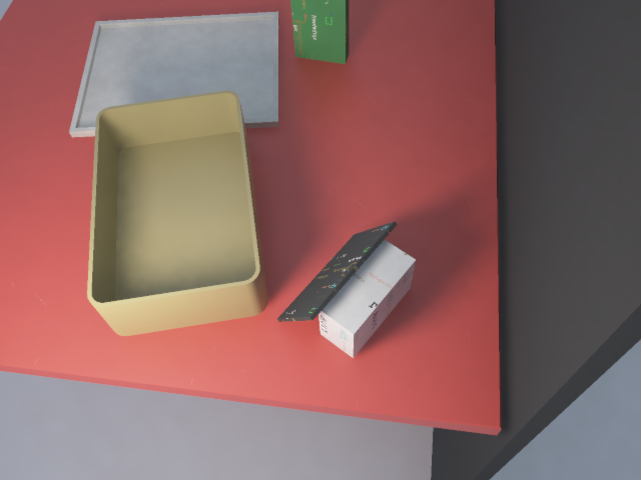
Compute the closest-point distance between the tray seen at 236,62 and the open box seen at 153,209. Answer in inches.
0.2 inches
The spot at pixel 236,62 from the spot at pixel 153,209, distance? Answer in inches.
12.0 inches
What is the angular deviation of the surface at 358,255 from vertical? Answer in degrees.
35 deg
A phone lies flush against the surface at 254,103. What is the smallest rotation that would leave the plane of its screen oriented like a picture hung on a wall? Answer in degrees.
90 deg
